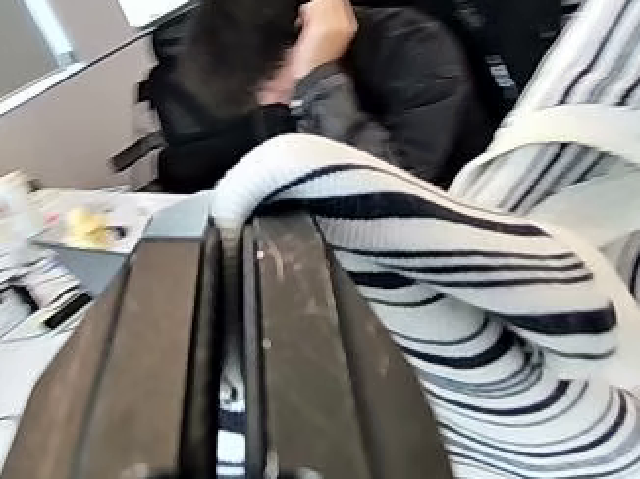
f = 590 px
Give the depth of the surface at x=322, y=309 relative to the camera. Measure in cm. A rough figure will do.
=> Approx. 7 cm
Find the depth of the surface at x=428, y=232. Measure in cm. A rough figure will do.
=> Approx. 10 cm
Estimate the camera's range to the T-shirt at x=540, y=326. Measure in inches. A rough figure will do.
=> Approx. 5 in
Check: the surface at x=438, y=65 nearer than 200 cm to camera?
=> Yes
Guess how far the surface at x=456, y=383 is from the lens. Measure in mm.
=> Approx. 132 mm
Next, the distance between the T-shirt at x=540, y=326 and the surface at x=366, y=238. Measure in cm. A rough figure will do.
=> Approx. 4 cm
